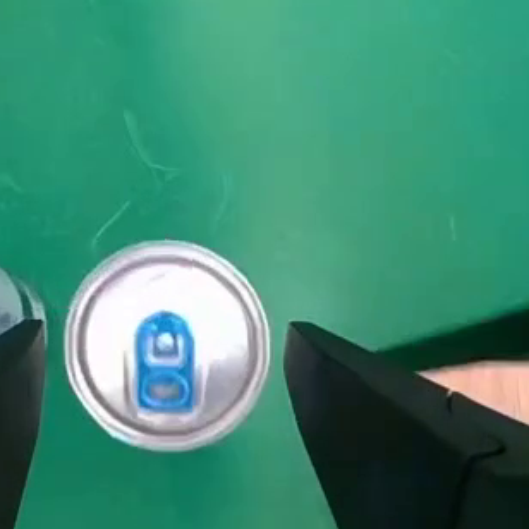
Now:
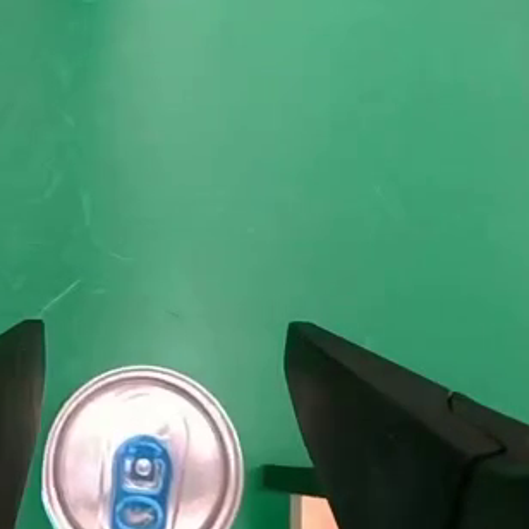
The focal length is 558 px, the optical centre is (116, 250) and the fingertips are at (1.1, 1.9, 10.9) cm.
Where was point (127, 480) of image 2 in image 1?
[151, 355]
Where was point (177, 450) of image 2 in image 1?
[199, 326]
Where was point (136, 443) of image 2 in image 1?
[158, 320]
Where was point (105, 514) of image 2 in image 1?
[131, 389]
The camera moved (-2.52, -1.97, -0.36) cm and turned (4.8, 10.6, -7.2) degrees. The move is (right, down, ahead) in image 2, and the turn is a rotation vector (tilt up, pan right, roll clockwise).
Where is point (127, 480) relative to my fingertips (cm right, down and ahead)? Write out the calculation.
Same point in image 1: (151, 355)
Lens distortion: small
Without the rotation = (151, 355) rotated by (-4.8, -10.6, 7.2) degrees = (30, 402)
Disparity in x = 30 − 127 = -97 px
Pixels from centre = 30 − 116 = -86 px
Depth = (focal length × move right − pixels from centre × move ahead) / disparity = (558 × (-2.52) − (-86) × (-0.36)) / (-97) = (-1406.16 − 30.96) / (-97) = -1437.12 / (-97) = 14.8 cm
Right of the camera = (x − centre x) × depth / focal length = (127 − 116) × 14.8 / 558 = 0.3 cm
Down from the camera = (y − centre y) × depth / focal length = (480 − 250) × 14.8 / 558 = 6.1 cm
Offset = (right, down, depth) − fingertips = (0.3, 6.1, 14.8) − (1.1, 1.9, 10.9) = (-0.8, 4.2, 3.9) cm
Between the fingers? no
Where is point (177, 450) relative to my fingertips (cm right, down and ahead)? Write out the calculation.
Same point in image 1: (199, 326)
Lens distortion: small
Without the rotation = (199, 326) rotated by (-4.8, -10.6, 7.2) degrees = (83, 377)
Disparity in x = 83 − 177 = -94 px
Pixels from centre = 83 − 116 = -33 px
Depth = (focal length × move right − pixels from centre × move ahead) / disparity = (558 × (-2.52) − (-33) × (-0.36)) / (-94) = (-1406.16 − 11.88) / (-94) = -1418.04 / (-94) = 15.1 cm
Right of the camera = (x − centre x) × depth / focal length = (177 − 116) × 15.1 / 558 = 1.7 cm
Down from the camera = (y − centre y) × depth / focal length = (450 − 250) × 15.1 / 558 = 5.4 cm
Offset = (right, down, depth) − fingertips = (1.7, 5.4, 15.1) − (1.1, 1.9, 10.9) = (0.6, 3.5, 4.2) cm
Between the fingers? no
